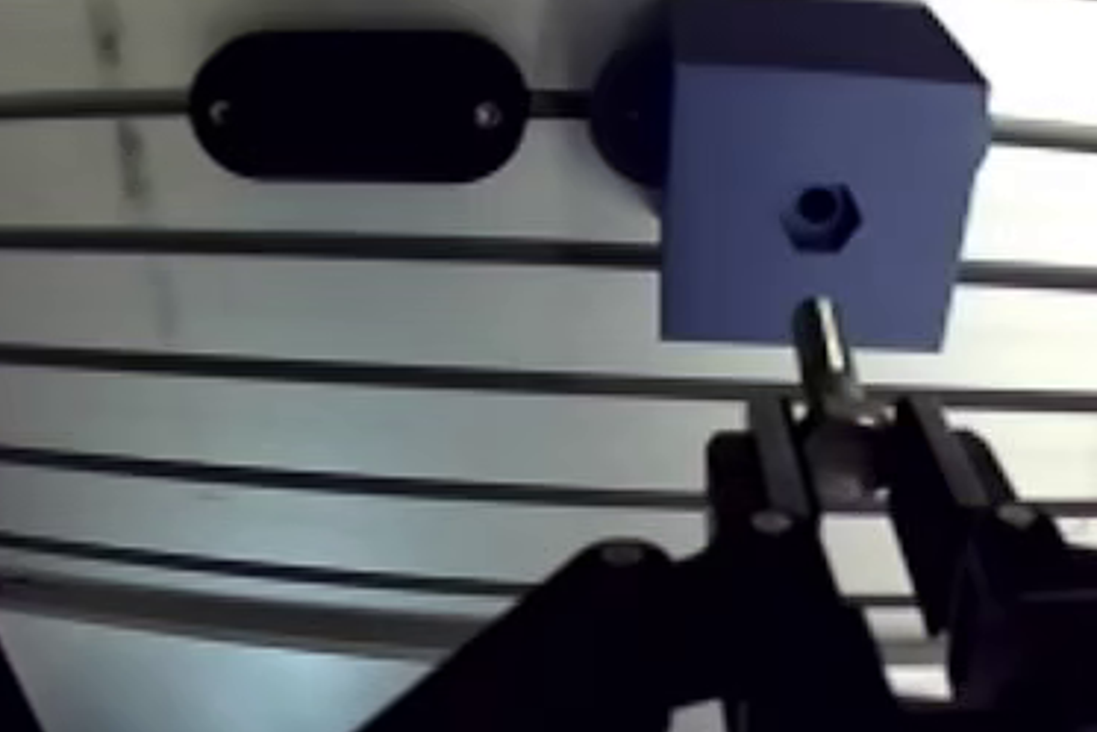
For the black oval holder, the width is 4.4 cm.
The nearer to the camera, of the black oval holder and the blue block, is the blue block.
